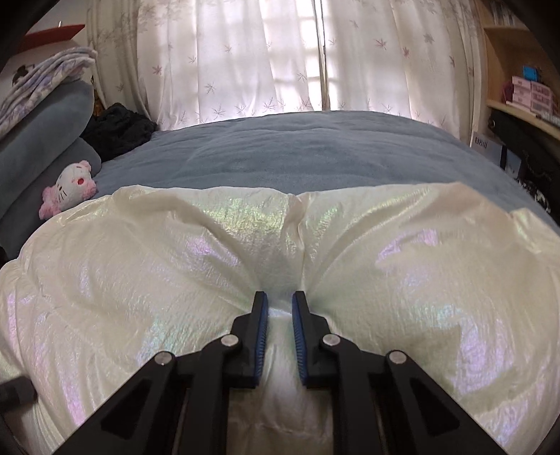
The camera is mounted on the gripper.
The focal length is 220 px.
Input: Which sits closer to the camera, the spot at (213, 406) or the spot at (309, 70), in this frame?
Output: The spot at (213, 406).
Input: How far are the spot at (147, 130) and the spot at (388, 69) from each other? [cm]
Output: 126.5 centimetres.
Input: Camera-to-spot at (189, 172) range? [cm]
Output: 44.2 centimetres.
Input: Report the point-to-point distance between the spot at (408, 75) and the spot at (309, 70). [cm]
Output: 51.7 centimetres.
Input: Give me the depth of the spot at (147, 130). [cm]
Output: 92.8 centimetres.
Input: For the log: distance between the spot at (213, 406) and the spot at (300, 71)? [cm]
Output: 120.5 centimetres.
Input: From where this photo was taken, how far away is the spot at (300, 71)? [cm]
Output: 90.1 centimetres.
